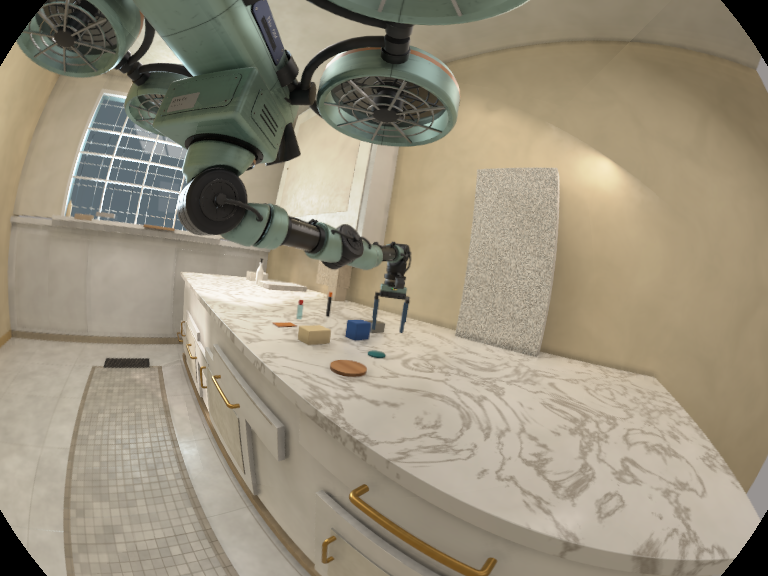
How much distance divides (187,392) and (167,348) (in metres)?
1.062

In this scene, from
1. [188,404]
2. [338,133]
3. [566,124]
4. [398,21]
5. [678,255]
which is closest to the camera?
[398,21]

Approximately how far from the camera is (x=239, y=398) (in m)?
0.817

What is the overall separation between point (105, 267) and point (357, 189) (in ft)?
9.188

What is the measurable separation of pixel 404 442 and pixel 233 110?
0.529 metres

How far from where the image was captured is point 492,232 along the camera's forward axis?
1.262m

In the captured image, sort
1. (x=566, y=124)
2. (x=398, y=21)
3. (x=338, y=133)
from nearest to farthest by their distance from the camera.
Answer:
(x=398, y=21) < (x=566, y=124) < (x=338, y=133)

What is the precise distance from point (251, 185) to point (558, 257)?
330.7cm

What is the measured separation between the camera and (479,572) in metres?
0.183

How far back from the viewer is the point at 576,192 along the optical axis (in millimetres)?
1091

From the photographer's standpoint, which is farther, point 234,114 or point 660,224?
point 660,224

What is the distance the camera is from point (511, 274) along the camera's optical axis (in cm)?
119.0

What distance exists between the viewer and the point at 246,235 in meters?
0.356

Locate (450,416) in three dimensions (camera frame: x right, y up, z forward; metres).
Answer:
(0.139, -0.268, 0.501)

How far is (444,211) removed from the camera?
1632mm

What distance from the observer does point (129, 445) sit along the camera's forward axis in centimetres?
82.8

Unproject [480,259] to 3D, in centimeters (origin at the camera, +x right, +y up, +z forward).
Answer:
(49.4, 14.6, 130.2)

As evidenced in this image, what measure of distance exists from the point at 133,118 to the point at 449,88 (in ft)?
2.179

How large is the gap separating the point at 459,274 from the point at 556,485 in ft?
4.425

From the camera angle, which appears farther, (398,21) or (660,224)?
(660,224)

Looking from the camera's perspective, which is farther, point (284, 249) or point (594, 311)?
point (284, 249)

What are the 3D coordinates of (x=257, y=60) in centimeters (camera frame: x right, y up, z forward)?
(-16.6, 29.9, 23.2)

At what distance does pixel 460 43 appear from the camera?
53.49 inches
